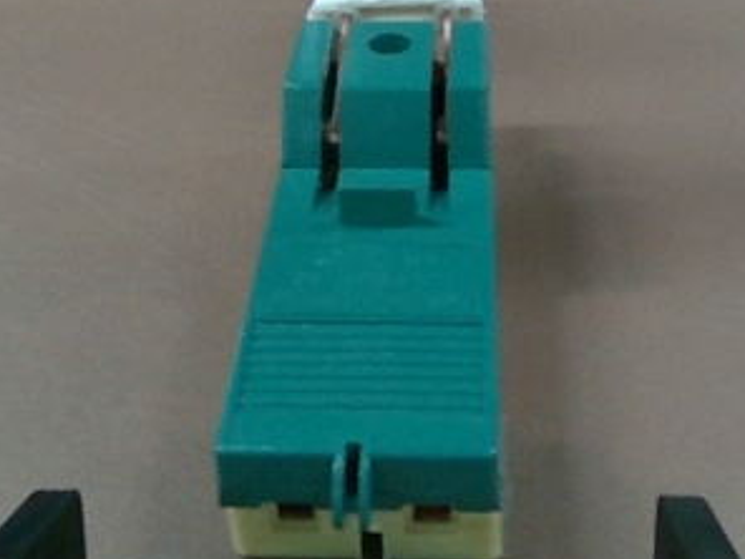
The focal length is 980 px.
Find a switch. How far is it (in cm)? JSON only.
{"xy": [368, 300], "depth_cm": 16.8}
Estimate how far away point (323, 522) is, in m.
0.155
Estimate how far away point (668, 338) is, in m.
0.200
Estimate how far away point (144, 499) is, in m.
0.172
